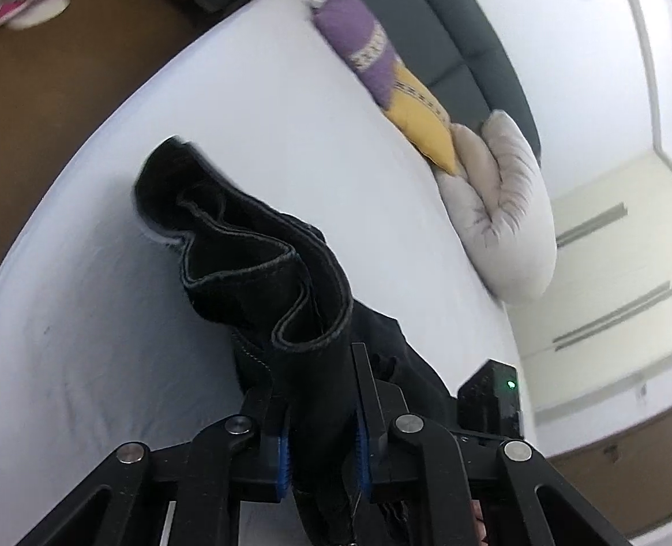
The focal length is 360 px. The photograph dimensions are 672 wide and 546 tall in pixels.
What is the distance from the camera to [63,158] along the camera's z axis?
777 millimetres

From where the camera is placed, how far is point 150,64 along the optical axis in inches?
45.54

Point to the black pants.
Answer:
(276, 291)

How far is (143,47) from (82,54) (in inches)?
13.46

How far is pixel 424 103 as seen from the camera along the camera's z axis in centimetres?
135.6

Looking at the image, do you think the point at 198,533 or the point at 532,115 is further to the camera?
the point at 532,115

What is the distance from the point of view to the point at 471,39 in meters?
1.727

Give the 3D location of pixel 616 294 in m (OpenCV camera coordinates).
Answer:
(2.159, 0.174, 2.157)

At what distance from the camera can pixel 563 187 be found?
258.8 cm

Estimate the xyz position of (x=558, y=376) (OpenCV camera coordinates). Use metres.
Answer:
(1.668, 0.774, 2.267)

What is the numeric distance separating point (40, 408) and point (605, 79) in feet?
10.130

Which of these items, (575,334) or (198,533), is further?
(575,334)

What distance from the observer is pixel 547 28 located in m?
1.634

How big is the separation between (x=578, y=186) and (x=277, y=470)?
337.0cm

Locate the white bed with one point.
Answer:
(115,296)

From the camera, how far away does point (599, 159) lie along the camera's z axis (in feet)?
7.646

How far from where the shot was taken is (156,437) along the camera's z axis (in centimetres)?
18.5

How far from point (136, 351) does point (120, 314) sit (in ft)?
0.091

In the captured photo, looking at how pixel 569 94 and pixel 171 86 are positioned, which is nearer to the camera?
pixel 171 86
